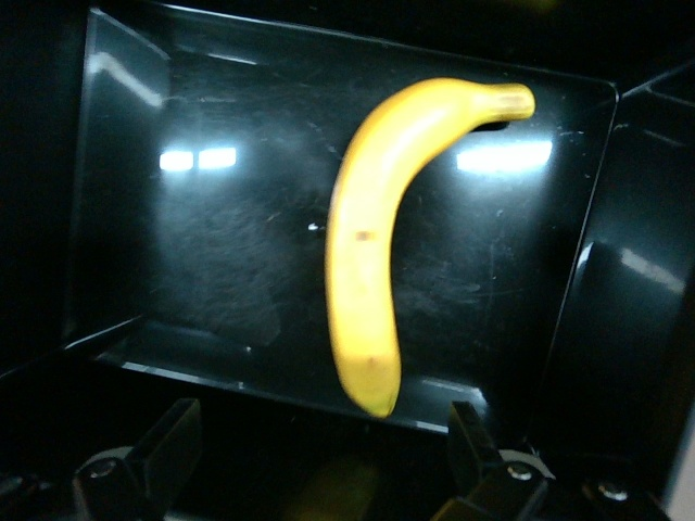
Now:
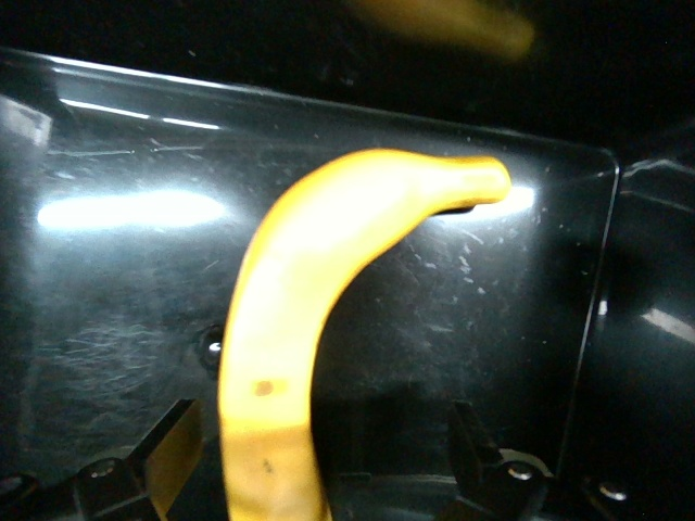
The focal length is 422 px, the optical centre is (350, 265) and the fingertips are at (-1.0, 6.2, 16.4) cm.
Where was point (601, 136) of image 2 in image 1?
[608, 69]
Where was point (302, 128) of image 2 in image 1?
[382, 64]
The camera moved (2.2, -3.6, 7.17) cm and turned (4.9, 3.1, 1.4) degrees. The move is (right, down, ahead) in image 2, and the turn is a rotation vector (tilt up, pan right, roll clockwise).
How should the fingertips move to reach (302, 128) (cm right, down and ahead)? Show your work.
Same point in image 1: (382, 64)
Lens distortion: small
Without the rotation = (382, 64) rotated by (-4.9, -3.1, -1.4) degrees = (354, 107)
Parallax in x = 354 - 302 = 52 px
Pixels from centre = 354 - 350 = 4 px
Depth = (focal length * move right - pixels from centre * move ahead) / parallax = (422 * 2.2 - 4 * 7.17) / 52 = (928.4 - 28.68) / 52 = 899.72 / 52 = 17.3 cm
Right of the camera = (x - centre x) * depth / focal length = (302 - 350) * 17.3 / 422 = -2.0 cm
Down from the camera = (y - centre y) * depth / focal length = (128 - 265) * 17.3 / 422 = -5.6 cm
From the fingertips = (right, down, depth) - fingertips = (-2.0, -5.6, 17.3) - (-1.0, 6.2, 16.4) = (-1.0, -11.8, 0.9) cm
Between the fingers? no
